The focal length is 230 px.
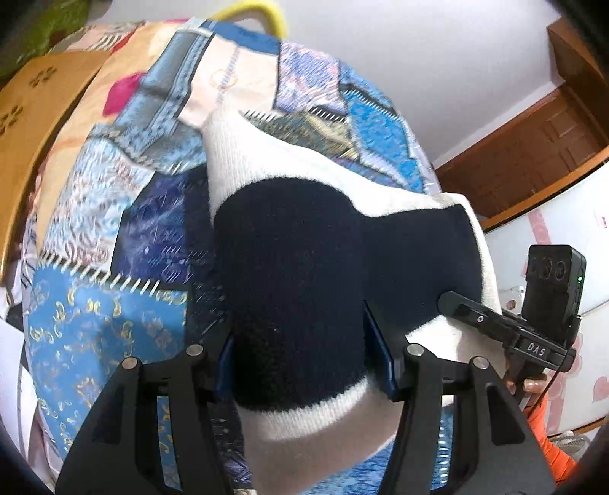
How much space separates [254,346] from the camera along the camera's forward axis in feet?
0.278

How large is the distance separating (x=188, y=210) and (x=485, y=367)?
0.785 ft

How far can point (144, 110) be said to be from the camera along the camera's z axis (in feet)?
0.752

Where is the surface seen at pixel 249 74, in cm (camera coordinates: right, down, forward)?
(-11.1, -33.7, 36.1)

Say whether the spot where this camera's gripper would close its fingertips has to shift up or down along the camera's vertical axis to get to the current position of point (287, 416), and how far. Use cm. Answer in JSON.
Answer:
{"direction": "down", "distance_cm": 3.2}

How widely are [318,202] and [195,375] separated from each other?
0.299 feet

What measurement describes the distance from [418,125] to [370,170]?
1.789 meters

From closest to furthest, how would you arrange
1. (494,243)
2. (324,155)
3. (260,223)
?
(260,223) → (324,155) → (494,243)

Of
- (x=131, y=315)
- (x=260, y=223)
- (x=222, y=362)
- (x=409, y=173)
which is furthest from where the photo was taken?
(x=409, y=173)

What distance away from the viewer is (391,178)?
1.279 ft

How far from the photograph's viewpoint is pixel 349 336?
3.56 inches

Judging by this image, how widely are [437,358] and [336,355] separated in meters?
0.039

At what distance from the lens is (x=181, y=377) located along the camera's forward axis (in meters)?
0.060

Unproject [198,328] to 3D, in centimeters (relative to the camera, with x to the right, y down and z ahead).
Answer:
(-8.1, 6.2, 15.7)

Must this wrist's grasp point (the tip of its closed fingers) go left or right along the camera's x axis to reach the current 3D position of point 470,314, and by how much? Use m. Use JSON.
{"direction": "right", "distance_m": 0.126}

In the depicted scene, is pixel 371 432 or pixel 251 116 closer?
pixel 371 432

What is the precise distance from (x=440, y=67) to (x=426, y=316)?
1788 millimetres

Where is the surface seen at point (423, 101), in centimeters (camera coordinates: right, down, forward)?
(90.9, -111.3, 139.3)

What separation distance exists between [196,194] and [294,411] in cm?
20.5

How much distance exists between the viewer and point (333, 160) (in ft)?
1.107

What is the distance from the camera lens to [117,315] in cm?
14.3

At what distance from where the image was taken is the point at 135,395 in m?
0.048

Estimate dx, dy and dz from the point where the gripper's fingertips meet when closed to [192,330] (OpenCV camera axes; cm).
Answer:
(-8.5, 3.0, 2.5)

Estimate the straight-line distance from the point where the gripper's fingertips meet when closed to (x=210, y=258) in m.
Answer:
0.098

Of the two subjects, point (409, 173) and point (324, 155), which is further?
point (409, 173)

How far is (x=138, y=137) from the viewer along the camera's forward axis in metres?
0.210

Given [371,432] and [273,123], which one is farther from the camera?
[273,123]
